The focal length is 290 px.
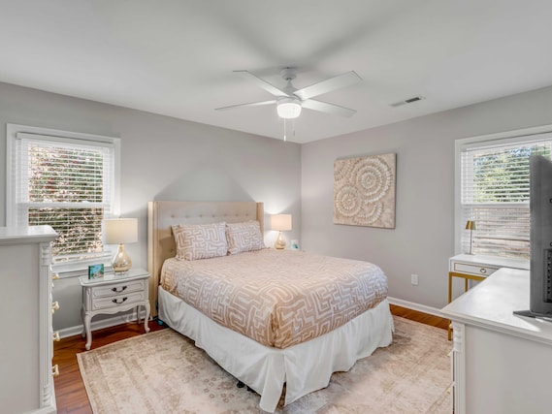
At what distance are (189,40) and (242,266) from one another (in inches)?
79.7

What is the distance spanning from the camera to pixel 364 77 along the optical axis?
2599 millimetres

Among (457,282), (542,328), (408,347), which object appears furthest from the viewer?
(457,282)

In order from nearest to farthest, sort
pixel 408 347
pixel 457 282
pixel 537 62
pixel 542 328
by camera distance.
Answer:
pixel 542 328
pixel 537 62
pixel 408 347
pixel 457 282

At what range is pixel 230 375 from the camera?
2.32 metres

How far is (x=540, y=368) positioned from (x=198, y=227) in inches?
123

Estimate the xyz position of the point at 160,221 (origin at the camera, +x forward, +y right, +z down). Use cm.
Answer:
(347, -139, 18)

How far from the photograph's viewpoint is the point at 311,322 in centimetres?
208

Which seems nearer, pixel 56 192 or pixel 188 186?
pixel 56 192

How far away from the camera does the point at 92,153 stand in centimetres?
320

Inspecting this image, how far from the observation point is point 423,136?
3741 millimetres

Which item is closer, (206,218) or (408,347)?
(408,347)

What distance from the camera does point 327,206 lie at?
4.94 m

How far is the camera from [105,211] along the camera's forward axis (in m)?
3.28

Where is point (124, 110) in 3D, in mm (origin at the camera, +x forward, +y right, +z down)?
(3381, -1783, -1142)

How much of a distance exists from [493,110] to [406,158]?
3.38 ft

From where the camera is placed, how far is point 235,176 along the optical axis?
14.5 feet

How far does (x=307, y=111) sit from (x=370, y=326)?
247 centimetres

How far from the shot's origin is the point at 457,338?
1202 mm

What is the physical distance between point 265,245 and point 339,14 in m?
3.24

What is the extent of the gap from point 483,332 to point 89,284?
302cm

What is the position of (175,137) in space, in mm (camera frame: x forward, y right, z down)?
(3784, -1328, -918)

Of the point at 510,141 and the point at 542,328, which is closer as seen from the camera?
the point at 542,328
